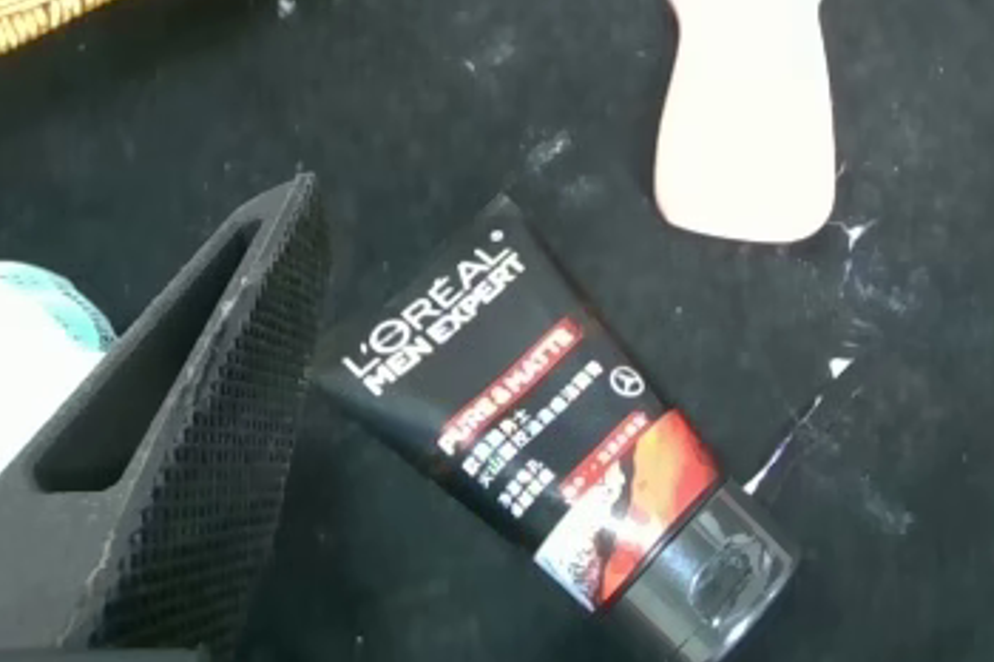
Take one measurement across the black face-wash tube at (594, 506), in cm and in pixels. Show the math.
True size ≈ 12.2 cm
Opposite edges: (411, 286), (720, 657)
Size in pixels = sqrt((720 - 411)^2 + (657 - 286)^2) = 483 px
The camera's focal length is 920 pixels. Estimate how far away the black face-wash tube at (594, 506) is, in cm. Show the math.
Distance = focal length * true size / size in pixels = 920 * 12.2 / 483 = 23.2 cm
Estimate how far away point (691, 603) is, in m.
0.208
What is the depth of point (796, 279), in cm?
29.1
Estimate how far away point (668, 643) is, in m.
0.208
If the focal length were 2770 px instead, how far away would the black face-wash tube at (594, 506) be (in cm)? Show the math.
Distance = focal length * true size / size in pixels = 2770 * 12.2 / 483 = 70.0 cm
